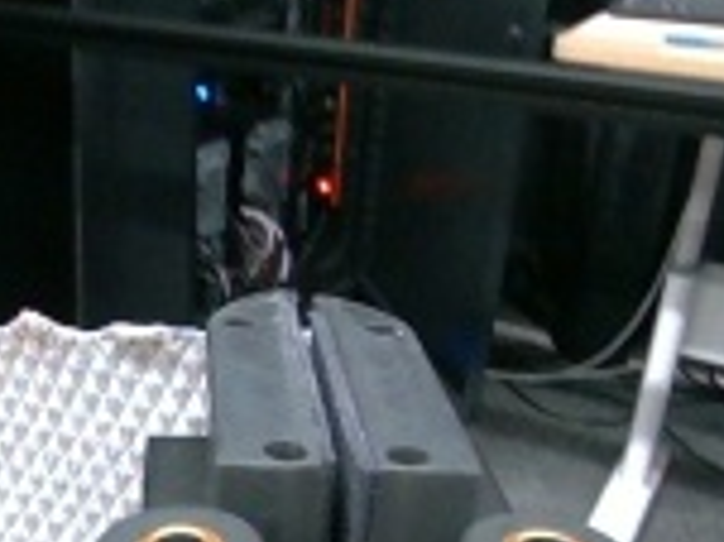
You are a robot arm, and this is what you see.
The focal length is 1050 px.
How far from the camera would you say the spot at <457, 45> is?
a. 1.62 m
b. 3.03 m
a

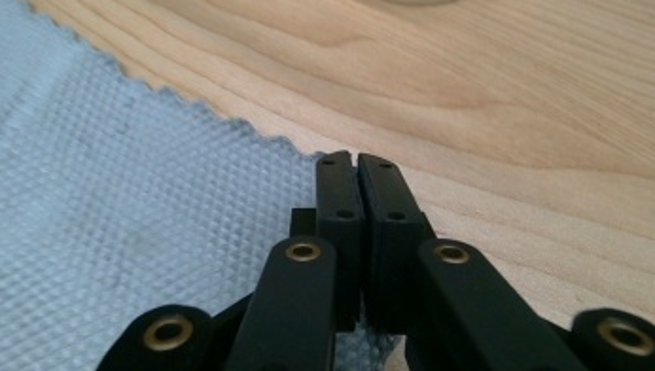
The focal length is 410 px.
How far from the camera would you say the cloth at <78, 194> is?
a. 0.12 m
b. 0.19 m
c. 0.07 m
a

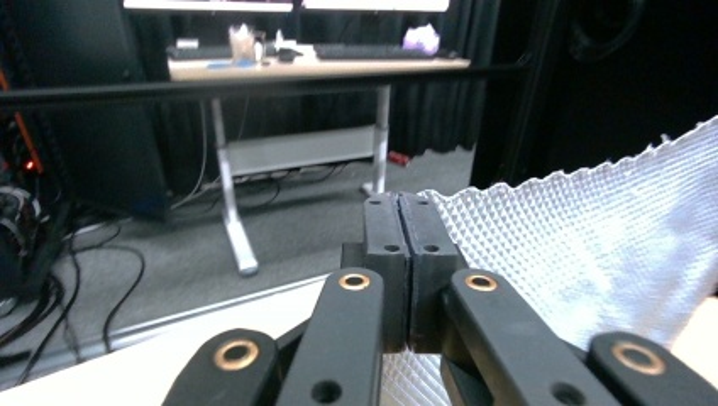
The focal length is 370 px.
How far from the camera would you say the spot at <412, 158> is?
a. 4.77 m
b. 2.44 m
b

